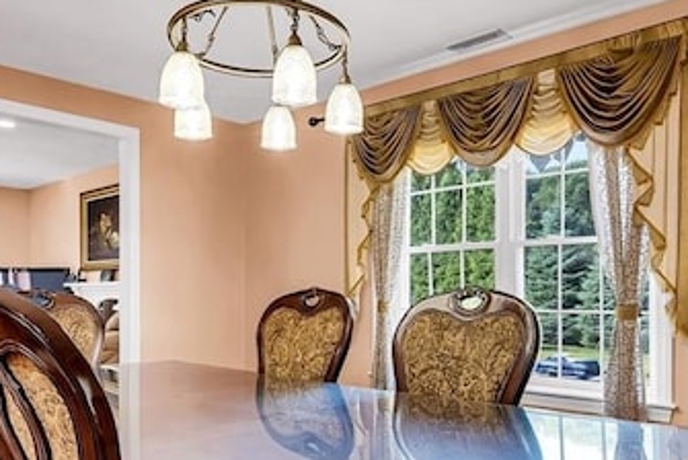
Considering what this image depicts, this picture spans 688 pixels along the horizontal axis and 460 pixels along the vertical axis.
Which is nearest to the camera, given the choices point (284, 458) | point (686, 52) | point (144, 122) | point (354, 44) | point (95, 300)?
point (284, 458)

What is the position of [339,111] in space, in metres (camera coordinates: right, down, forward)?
(-0.01, -0.36, 1.96)

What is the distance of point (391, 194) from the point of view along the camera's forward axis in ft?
12.6

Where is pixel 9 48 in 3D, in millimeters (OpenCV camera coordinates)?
(-1825, -981, 3457)

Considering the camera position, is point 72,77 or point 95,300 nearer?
point 72,77

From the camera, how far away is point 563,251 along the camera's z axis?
3.24 metres

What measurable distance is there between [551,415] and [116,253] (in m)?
5.84

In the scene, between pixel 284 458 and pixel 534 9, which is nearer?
pixel 284 458

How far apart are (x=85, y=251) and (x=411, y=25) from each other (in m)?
5.24

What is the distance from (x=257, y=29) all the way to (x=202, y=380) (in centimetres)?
182

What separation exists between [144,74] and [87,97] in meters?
0.47

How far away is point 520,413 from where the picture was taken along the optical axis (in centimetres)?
183

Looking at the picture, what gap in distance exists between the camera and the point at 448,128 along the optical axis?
3.52 meters

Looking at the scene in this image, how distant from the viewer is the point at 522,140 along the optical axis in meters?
3.25

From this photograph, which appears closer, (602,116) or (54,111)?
(602,116)

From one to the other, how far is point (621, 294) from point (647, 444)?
4.79 feet

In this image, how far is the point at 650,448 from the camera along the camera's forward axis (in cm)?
143

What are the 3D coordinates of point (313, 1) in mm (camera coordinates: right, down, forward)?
(-143, -1042, 2946)

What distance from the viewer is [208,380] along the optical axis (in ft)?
8.00

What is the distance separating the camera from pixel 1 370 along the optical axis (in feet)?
3.34

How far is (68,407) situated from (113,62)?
319cm

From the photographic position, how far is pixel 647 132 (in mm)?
2821

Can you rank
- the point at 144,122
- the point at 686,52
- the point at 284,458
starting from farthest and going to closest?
the point at 144,122, the point at 686,52, the point at 284,458
